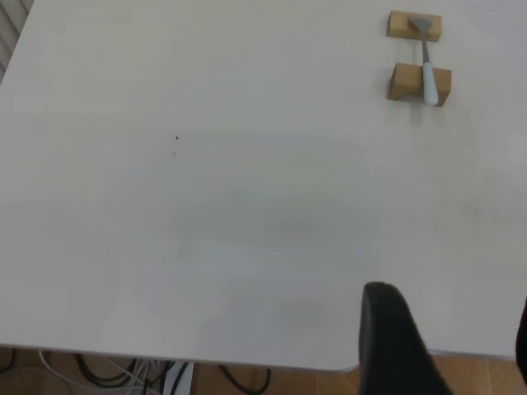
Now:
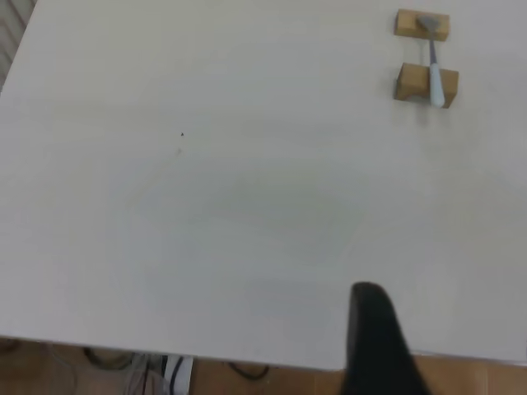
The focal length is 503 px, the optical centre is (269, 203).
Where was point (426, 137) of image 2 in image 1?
[421, 135]
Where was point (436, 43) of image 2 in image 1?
[428, 43]
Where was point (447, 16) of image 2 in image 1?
[439, 17]
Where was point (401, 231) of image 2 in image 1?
[399, 229]
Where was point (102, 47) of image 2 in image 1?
[95, 53]
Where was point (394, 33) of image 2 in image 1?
[387, 34]
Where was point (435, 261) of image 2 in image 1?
[434, 258]
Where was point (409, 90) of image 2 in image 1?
[403, 90]
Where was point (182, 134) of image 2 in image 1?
[177, 138]
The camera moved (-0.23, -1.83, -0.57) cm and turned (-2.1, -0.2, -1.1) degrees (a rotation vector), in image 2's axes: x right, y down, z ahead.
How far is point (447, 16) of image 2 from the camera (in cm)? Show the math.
In image 1: (439, 17)
Lens distortion: small
With the camera's turn undone = (439, 17) rotated by (2.1, 0.2, 1.1) degrees = (447, -1)
Parallax in y = -1 − 16 = -17 px
Pixels from centre = -1 − 203 = -204 px
Depth = (focal length × move down − pixels from centre × move ahead) / parallax = (503 × (-1.83) − (-204) × (-0.57)) / (-17) = (-920.49 − 116.28) / (-17) = -1036.77 / (-17) = 61.0 cm
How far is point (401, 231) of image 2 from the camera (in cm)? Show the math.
In image 1: (399, 229)
Lens distortion: small
With the camera's turn undone = (399, 229) rotated by (2.1, 0.2, 1.1) degrees = (400, 213)
Parallax in y = 213 − 231 = -18 px
Pixels from centre = 213 − 203 = 10 px
Depth = (focal length × move down − pixels from centre × move ahead) / parallax = (503 × (-1.83) − 10 × (-0.57)) / (-18) = (-920.49 − (-5.7)) / (-18) = -914.79 / (-18) = 50.8 cm
